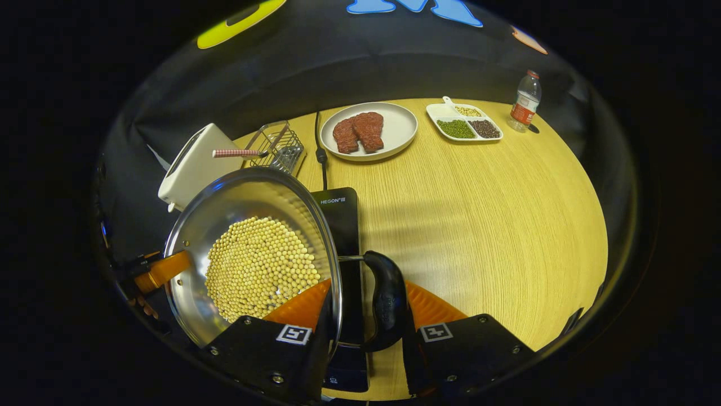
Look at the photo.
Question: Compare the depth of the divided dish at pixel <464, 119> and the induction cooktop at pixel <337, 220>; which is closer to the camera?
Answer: the induction cooktop

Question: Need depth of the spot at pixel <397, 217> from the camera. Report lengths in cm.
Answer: 26.7 centimeters

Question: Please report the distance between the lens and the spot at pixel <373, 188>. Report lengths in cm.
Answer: 30.1 centimeters

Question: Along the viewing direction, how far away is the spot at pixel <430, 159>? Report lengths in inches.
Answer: 12.1 inches

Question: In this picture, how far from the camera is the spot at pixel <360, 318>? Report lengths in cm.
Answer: 16.1 centimeters

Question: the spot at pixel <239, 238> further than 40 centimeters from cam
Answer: no

